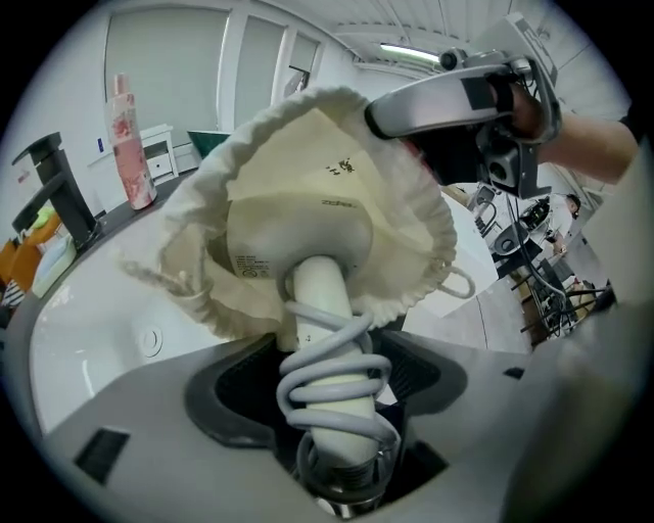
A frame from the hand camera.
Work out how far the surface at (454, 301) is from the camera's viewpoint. 921 millimeters
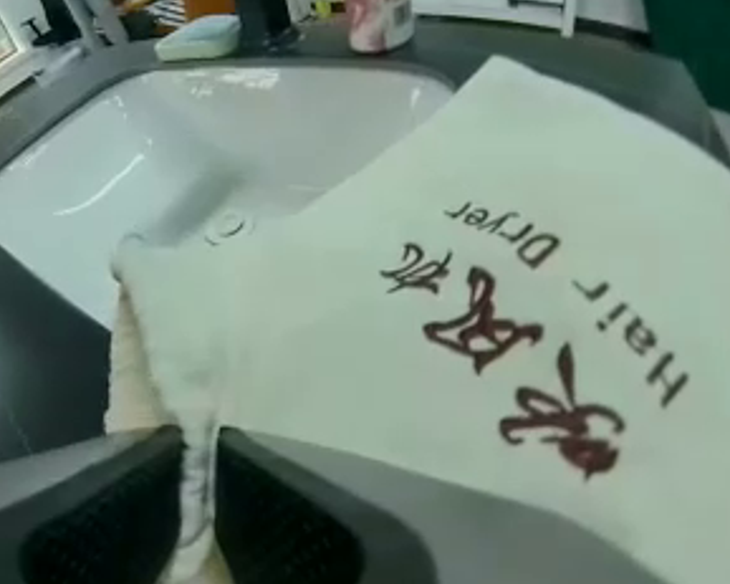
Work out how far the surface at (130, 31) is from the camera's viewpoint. 2482 millimeters
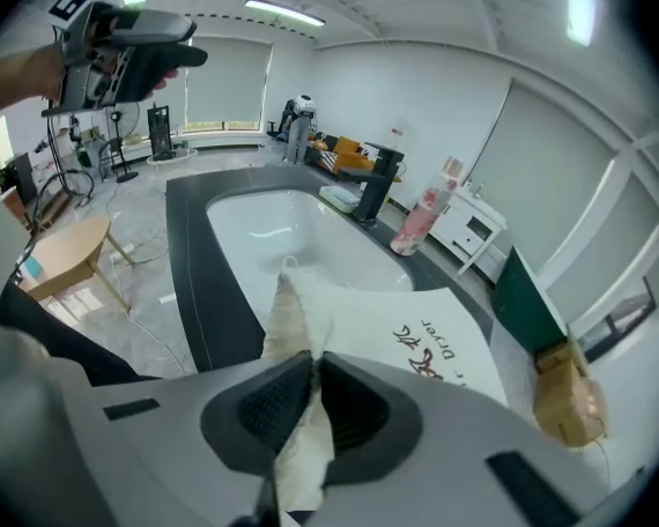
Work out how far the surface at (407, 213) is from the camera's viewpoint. 2710 millimeters
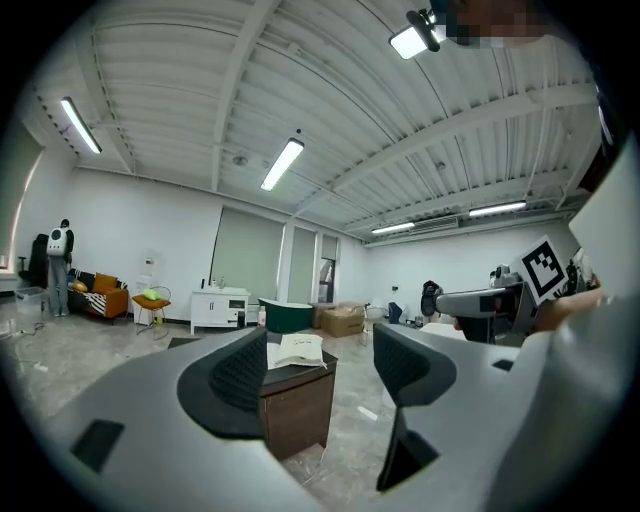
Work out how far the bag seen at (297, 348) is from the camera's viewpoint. 693 millimeters
